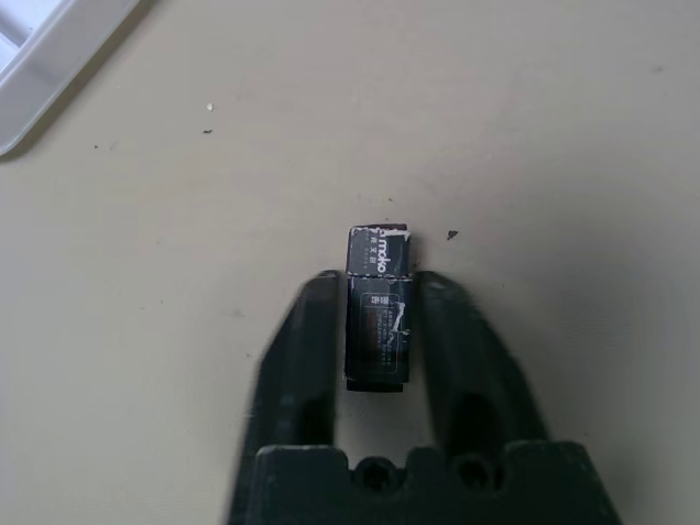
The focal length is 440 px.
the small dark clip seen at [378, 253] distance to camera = 11.2 centimeters
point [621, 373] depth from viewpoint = 11.7 centimeters
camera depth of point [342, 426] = 12.0 centimeters
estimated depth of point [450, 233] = 12.4 centimeters
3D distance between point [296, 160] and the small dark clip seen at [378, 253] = 4.0 centimeters
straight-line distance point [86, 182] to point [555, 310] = 14.4 centimeters
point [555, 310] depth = 12.0 centimeters
